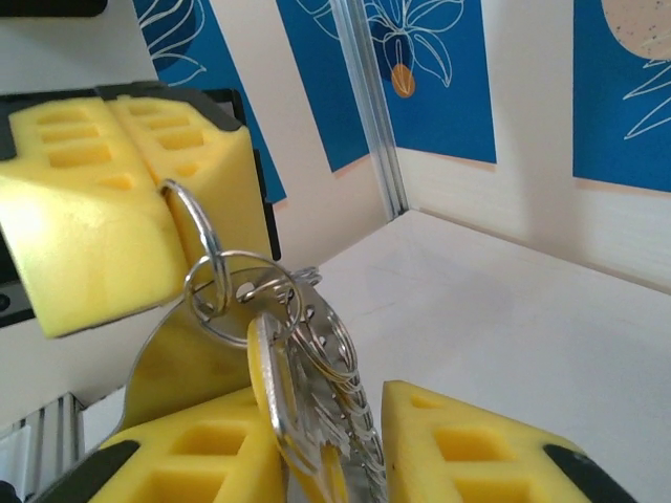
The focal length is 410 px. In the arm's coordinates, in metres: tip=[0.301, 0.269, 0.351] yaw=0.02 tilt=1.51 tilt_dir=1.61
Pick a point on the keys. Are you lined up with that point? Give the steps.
Keys: at (271, 383)
Where the gripper would land, going straight down: (339, 398)
Error right in the image ≈ -0.004 m
Error up in the image ≈ -0.016 m, after correcting for the viewing angle (in raw pixels, the point is above the landing spot)
Image right, in the arm's axes = (cos(yaw), sin(yaw)) = (cos(0.02), sin(0.02)) = (1.000, 0.020)
Image up, in the arm's axes = (-sin(yaw), cos(yaw)) = (-0.020, 1.000)
Move = error right × image right + error up × image up = -0.004 × (1.000, 0.020) + (-0.016) × (-0.020, 1.000) = (-0.004, -0.016) m
Goal = tip + move = (0.301, 0.269) + (-0.004, -0.016) = (0.297, 0.253) m
Distance to move = √((-0.004)² + (-0.016)²) = 0.016 m
Lined up (within 0.02 m)? 0.016 < 0.02, so yes
